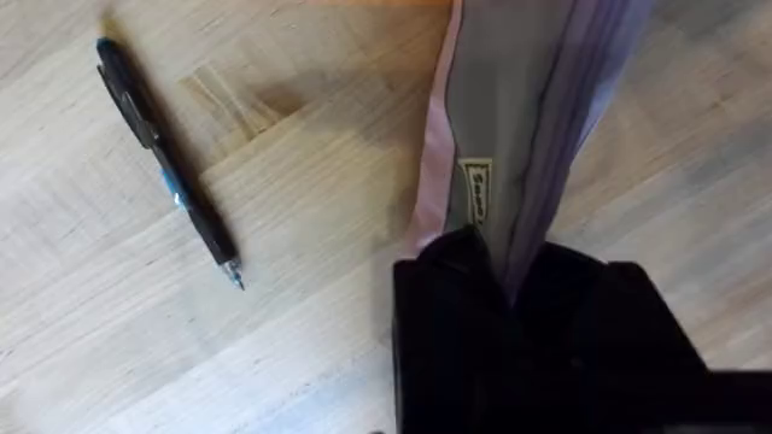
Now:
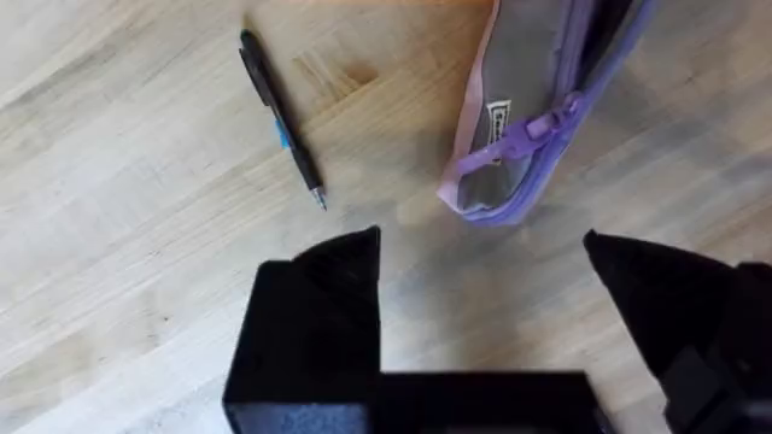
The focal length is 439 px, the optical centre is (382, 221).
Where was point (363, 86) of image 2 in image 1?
[286, 117]
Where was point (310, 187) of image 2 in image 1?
[219, 261]
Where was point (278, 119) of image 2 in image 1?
[164, 167]
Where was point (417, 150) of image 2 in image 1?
[366, 203]
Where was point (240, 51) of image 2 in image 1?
[100, 69]
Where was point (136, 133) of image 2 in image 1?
out of view
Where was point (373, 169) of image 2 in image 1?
[306, 230]
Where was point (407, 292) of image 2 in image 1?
[358, 385]
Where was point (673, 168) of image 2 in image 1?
[692, 218]
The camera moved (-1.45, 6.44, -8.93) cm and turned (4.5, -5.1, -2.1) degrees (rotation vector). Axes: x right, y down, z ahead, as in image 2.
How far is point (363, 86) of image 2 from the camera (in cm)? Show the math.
Match in image 1: (286, 117)
Lens distortion: small
Without the rotation = (286, 117) rotated by (-4.5, 5.1, 2.1) degrees = (331, 151)
Parallax in y = 151 - 86 = 65 px
Pixels from centre = 151 - 221 = -70 px
Depth = (focal length * move down - pixels from centre * move ahead) / parallax = (439 * 6.44 - (-70) * (-8.93)) / 65 = (2827.16 - 625.1) / 65 = 2202.06 / 65 = 33.9 cm
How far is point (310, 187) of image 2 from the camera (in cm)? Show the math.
Match in image 1: (219, 261)
Lens distortion: small
Without the rotation = (219, 261) rotated by (-4.5, 5.1, 2.1) degrees = (259, 289)
Parallax in y = 289 - 187 = 102 px
Pixels from centre = 289 - 221 = 68 px
Depth = (focal length * move down - pixels from centre * move ahead) / parallax = (439 * 6.44 - 68 * (-8.93)) / 102 = (2827.16 - (-607.24)) / 102 = 3434.4 / 102 = 33.7 cm
